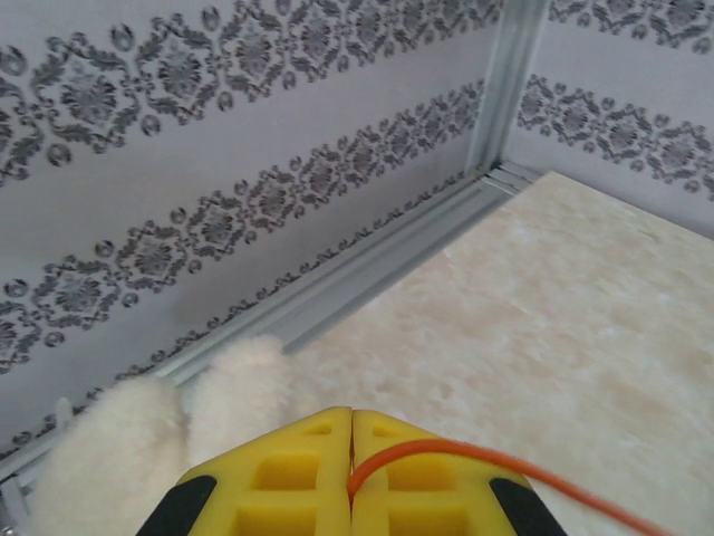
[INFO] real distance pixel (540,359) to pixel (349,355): 16.2 centimeters
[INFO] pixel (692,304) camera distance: 41.7 centimeters
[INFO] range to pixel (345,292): 45.1 centimeters
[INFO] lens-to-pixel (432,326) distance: 39.6 centimeters
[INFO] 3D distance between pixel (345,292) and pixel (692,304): 33.6 centimeters
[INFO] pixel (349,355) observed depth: 37.3 centimeters
